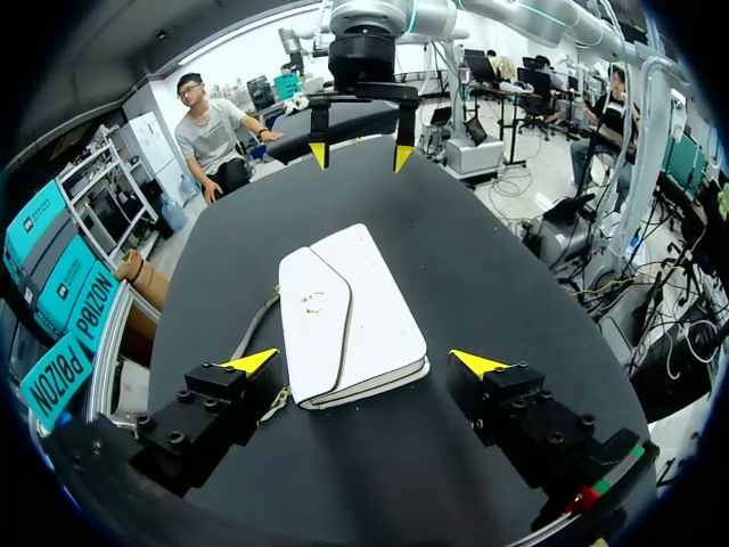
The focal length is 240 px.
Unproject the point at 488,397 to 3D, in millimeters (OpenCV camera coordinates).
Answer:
(43, 44, 68)

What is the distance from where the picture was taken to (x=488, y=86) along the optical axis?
4.578 feet

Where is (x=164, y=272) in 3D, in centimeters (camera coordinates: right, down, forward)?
(-223.8, 1.9, 202.2)

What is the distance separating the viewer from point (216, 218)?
0.592m

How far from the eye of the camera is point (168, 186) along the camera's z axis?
272.5 cm

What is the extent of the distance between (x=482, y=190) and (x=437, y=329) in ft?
5.866

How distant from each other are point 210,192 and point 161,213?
2486 mm

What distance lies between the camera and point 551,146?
6.856 ft

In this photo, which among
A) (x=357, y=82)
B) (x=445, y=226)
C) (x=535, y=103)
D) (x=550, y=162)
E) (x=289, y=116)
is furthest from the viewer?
(x=535, y=103)

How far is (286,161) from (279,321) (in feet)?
3.082

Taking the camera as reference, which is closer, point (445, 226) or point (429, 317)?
point (429, 317)

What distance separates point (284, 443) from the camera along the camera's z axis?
201mm

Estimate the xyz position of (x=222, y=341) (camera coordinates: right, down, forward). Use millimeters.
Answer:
(-213, 106, 308)

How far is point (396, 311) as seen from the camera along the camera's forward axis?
0.219 m

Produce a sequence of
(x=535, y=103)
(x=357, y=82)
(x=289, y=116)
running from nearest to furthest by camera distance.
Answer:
(x=357, y=82)
(x=289, y=116)
(x=535, y=103)

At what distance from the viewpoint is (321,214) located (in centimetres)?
45.5

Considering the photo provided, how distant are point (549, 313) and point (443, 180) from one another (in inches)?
12.98

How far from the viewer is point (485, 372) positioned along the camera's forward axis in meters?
0.076

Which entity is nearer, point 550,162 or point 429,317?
point 429,317

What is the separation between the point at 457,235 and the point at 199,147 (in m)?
1.503

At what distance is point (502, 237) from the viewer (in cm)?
32.0

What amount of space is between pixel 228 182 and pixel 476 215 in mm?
1482

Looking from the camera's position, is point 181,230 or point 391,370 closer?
point 391,370
